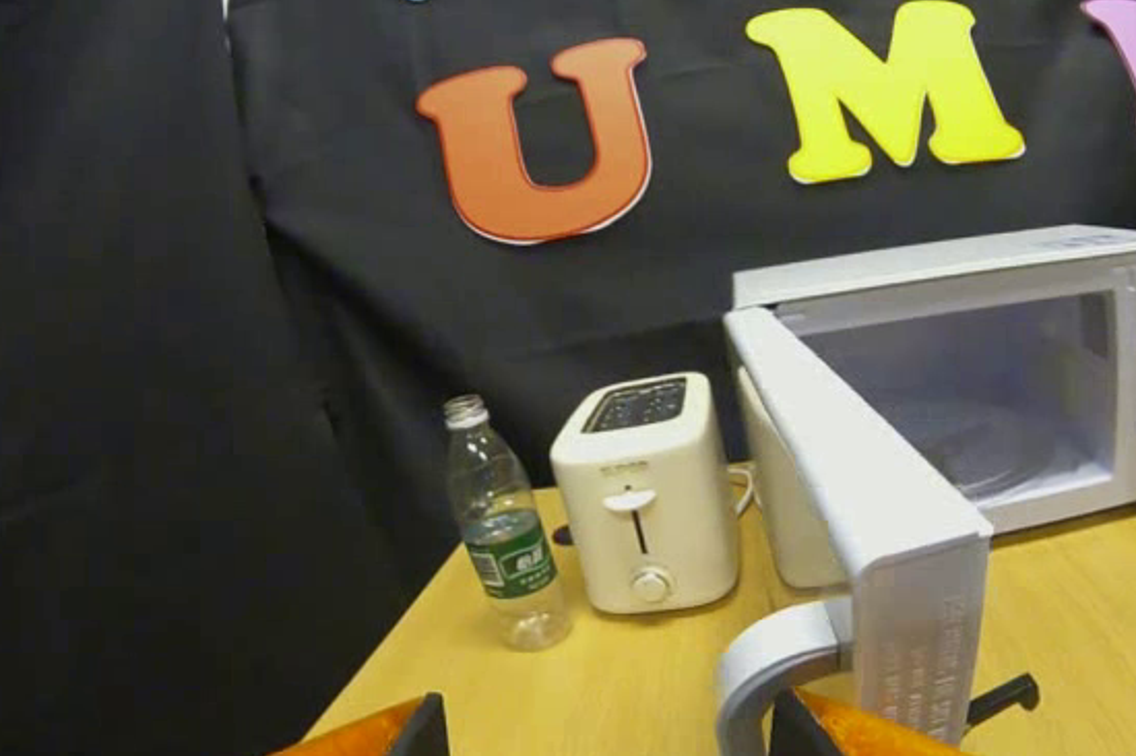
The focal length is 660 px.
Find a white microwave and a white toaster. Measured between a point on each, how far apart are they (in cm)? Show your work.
White microwave: at (1037, 345), depth ≈ 51.9 cm
White toaster: at (643, 474), depth ≈ 44.1 cm
Offset across the image ≈ 38.8 cm
Depth offset = 51.9 - 44.1 = 7.8 cm
Straight-line distance = sqrt(offset across the image^2 + depth offset^2) = sqrt(38.8^2 + 7.8^2) = 39.6 cm
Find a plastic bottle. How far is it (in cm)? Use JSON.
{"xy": [488, 480], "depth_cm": 43.2}
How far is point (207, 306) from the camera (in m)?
0.67
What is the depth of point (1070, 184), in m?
0.70
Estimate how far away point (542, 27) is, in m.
0.72
